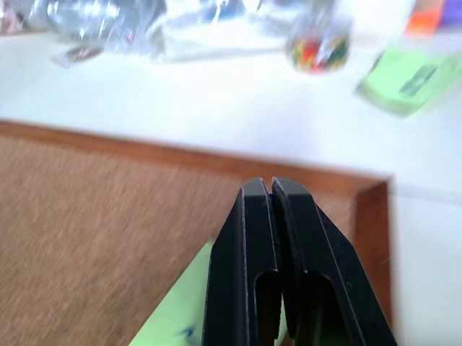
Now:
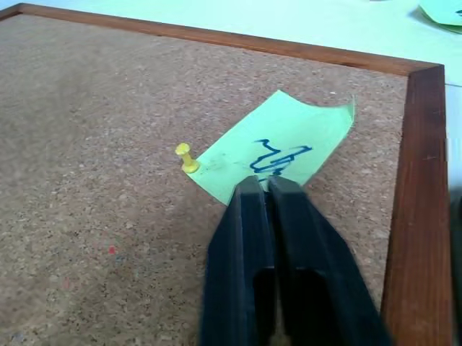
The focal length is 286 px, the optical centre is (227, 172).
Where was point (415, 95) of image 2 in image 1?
[363, 231]
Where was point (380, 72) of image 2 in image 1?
[326, 190]
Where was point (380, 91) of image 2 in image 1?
hidden
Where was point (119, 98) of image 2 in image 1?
[31, 264]
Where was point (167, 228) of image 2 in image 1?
out of view
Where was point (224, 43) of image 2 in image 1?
[157, 160]
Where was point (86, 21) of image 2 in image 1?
[15, 135]
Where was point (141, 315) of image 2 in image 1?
out of view
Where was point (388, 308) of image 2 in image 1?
out of view
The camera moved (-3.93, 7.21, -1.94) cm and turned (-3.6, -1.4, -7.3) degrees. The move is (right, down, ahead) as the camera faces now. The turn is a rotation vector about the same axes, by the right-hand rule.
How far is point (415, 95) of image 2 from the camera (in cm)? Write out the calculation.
Match in image 1: (363, 231)
Lens distortion: small
With the camera's turn undone = (363, 231) rotated by (3.6, 1.4, 7.3) degrees = (362, 230)
Parallax in y = 230 - 95 = 135 px
Pixels from centre = 230 - 172 = 58 px
Depth = (focal length * move down - pixels from centre * move ahead) / parallax = (286 * 7.21 - 58 * (-1.94)) / 135 = (2062.06 - (-112.52)) / 135 = 2174.58 / 135 = 16.1 cm
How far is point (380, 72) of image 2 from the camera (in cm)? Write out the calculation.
Match in image 1: (326, 190)
Lens distortion: small
With the camera's turn undone = (326, 190) rotated by (3.6, 1.4, 7.3) degrees = (332, 185)
Parallax in y = 185 - 72 = 113 px
Pixels from centre = 185 - 172 = 13 px
Depth = (focal length * move down - pixels from centre * move ahead) / parallax = (286 * 7.21 - 13 * (-1.94)) / 113 = (2062.06 - (-25.22)) / 113 = 2087.28 / 113 = 18.5 cm
